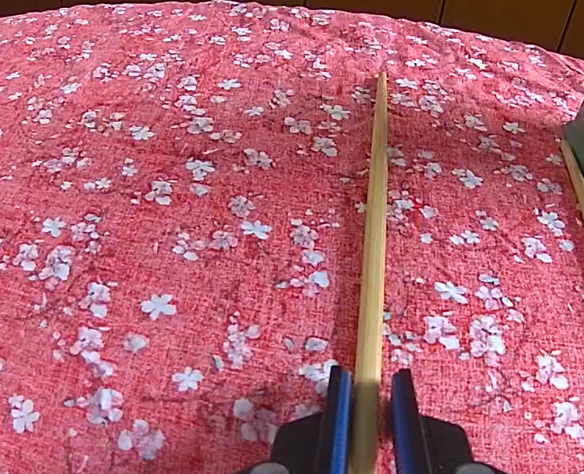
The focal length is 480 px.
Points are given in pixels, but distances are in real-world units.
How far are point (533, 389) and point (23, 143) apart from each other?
23.7 cm

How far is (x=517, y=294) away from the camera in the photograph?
0.151 metres

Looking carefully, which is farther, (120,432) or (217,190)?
(217,190)

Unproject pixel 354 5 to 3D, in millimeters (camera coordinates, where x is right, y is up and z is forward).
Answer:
(153, 646, 1220)

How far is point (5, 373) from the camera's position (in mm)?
128

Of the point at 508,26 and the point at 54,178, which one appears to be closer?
the point at 54,178

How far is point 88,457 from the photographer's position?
0.113 metres

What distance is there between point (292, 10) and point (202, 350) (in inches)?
9.82

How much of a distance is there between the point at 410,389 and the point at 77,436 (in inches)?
3.59

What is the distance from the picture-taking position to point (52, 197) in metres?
0.179

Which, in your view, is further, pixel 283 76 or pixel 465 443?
pixel 283 76

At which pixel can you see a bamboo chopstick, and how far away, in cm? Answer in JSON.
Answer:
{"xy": [375, 229], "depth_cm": 16.4}

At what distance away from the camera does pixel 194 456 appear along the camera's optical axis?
115 millimetres

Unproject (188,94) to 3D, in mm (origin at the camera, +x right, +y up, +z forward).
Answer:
(-53, 71, 229)

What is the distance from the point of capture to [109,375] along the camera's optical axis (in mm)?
130

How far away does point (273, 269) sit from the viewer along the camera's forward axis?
0.157 m

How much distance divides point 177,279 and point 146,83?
132 mm

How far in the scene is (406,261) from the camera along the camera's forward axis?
6.30 inches
